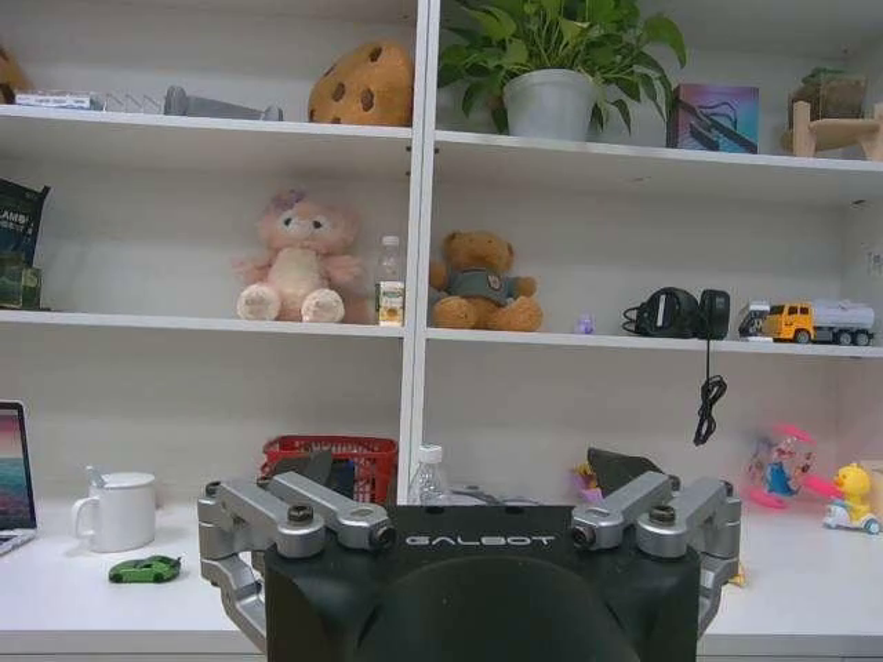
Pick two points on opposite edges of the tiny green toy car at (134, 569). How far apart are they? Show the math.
True size ≈ 8.4 cm
Edge pixels: (109, 570), (179, 568)
Size in the image = √((179 − 109)² + (570 − 568)²) = 70 px
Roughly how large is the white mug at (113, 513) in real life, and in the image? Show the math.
True size ≈ 11.3 cm
Edge pixels: (112, 551), (116, 472)
Size in the image = √((116 − 112)² + (551 − 472)²) = 79 px
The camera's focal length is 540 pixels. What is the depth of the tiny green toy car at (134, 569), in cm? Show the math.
Distance from the camera = focal length × true size / size in the image = 540 × 8.4 / 70 = 64.8 cm
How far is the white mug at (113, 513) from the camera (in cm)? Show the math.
Distance from the camera = focal length × true size / size in the image = 540 × 11.3 / 79 = 77.2 cm
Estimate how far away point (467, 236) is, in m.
1.107
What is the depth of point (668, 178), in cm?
108.1
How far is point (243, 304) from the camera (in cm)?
92.6
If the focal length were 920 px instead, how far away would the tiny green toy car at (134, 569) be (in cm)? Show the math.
Distance from the camera = focal length × true size / size in the image = 920 × 8.4 / 70 = 110.4 cm
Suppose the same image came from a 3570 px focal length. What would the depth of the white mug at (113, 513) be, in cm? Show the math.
Distance from the camera = focal length × true size / size in the image = 3570 × 11.3 / 79 = 510.6 cm
